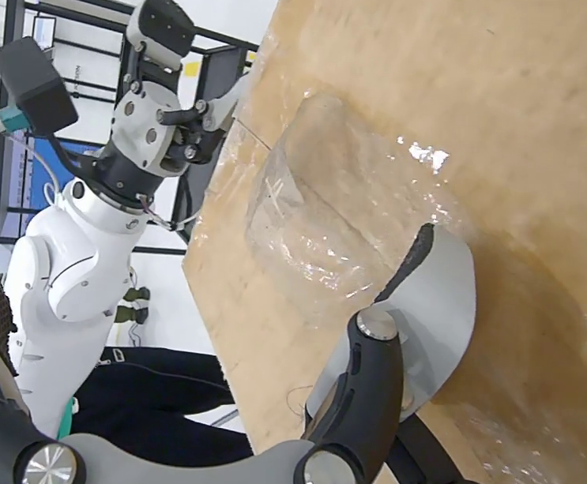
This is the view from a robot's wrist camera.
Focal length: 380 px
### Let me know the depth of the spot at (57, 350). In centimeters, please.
32.0

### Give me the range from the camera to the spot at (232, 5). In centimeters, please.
208.0

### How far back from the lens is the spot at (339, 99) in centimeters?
15.7

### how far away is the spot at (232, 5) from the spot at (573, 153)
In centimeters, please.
243.5

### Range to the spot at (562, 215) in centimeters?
10.1

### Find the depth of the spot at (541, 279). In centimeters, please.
10.5

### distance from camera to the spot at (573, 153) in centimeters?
9.8

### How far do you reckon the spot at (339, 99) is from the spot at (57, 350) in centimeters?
32.8

